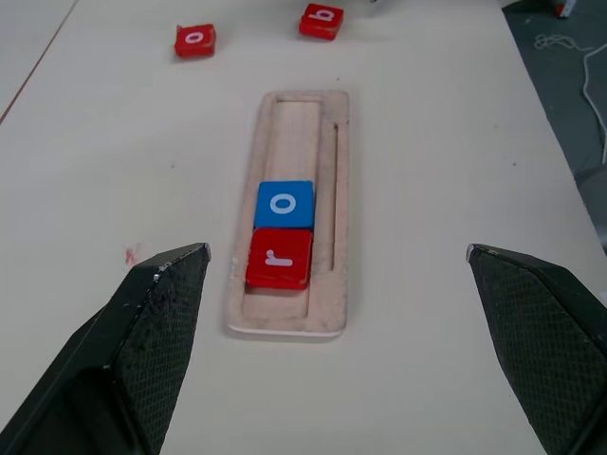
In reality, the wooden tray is 57mm wide.
